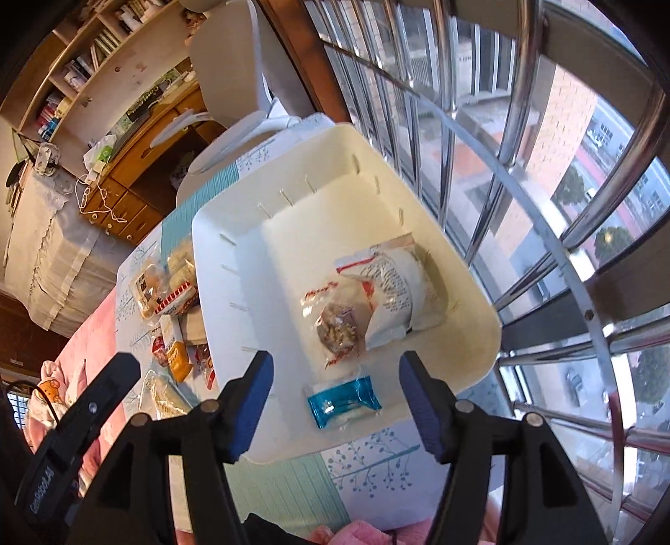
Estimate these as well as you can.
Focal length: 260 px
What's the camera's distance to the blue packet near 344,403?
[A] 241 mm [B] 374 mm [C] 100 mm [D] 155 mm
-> A
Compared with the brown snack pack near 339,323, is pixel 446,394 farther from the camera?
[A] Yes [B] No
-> B
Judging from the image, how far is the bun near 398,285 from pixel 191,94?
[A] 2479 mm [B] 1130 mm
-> B
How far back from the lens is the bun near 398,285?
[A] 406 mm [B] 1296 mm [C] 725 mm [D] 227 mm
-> D
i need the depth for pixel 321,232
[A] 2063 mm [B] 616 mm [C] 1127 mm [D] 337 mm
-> D
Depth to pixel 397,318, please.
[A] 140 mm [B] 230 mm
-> B
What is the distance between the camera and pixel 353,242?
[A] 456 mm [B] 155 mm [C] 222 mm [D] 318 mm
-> D
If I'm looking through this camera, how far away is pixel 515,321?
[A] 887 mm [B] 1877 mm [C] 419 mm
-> C
